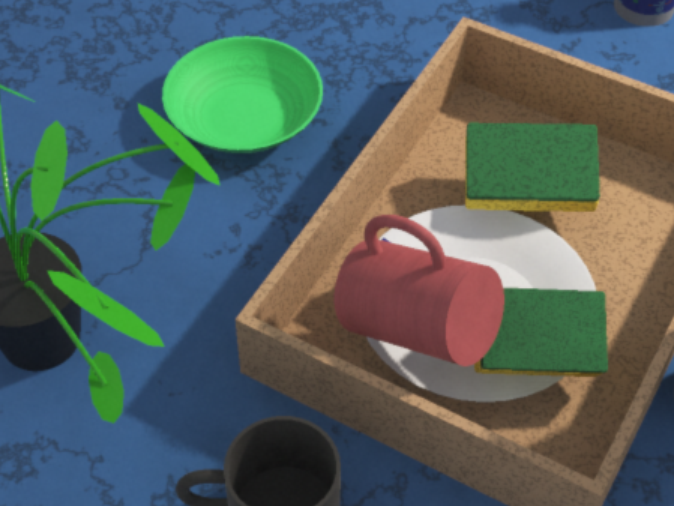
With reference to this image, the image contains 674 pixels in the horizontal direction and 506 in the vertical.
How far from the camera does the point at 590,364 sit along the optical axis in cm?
96.7

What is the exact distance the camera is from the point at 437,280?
0.908m

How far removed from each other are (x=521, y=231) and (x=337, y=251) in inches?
6.33

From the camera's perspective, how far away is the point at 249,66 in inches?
48.14

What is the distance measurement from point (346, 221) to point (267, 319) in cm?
12.8

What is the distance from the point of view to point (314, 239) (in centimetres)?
102.4

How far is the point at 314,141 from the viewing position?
1.180m

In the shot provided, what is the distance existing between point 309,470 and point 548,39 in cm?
54.5

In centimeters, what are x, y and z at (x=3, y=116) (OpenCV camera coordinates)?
(-32.0, -13.1, 119.8)

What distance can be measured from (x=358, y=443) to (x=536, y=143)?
31.0 centimetres

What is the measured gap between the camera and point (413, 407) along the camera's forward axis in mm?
918

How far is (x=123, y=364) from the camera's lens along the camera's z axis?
40.35 inches

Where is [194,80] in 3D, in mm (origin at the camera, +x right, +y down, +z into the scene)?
(-138, -166, 1206)

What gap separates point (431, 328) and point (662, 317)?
25.4cm

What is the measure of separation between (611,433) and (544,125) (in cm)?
27.8

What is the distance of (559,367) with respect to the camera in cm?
96.4

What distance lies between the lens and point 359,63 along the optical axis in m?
1.246

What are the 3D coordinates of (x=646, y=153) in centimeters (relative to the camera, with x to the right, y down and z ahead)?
(28.8, -9.2, 116.9)
